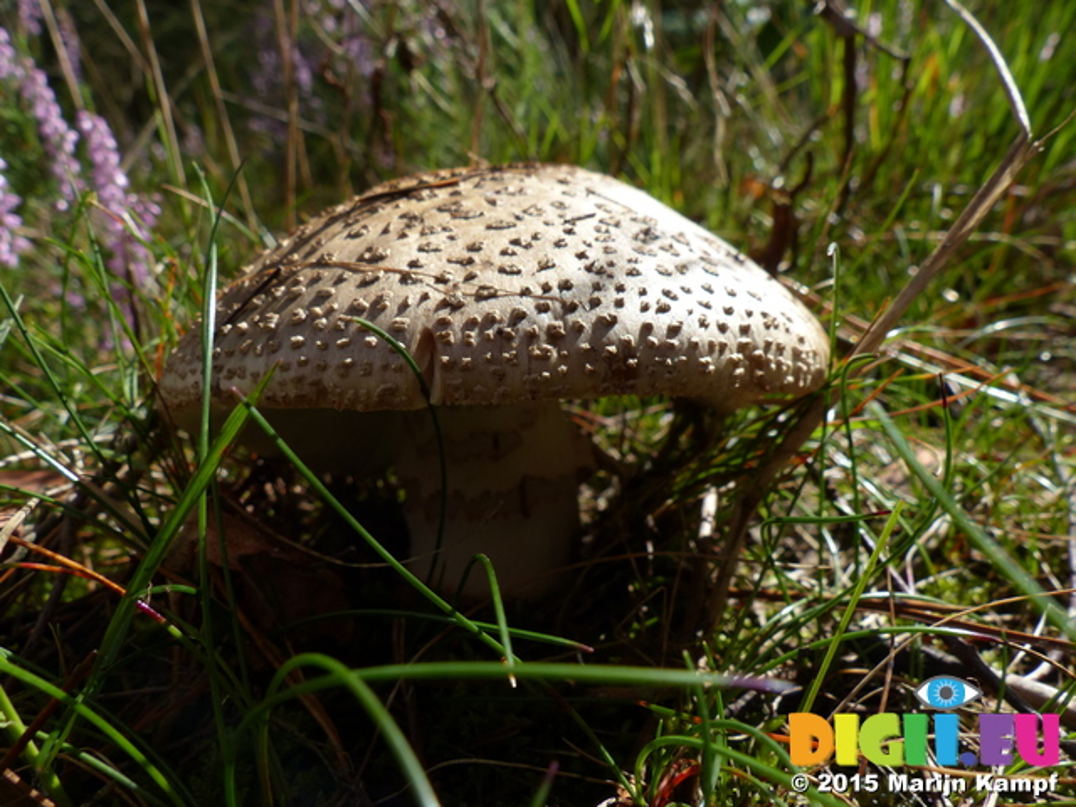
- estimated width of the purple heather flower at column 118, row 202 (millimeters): 12
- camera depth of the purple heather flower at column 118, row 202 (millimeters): 231
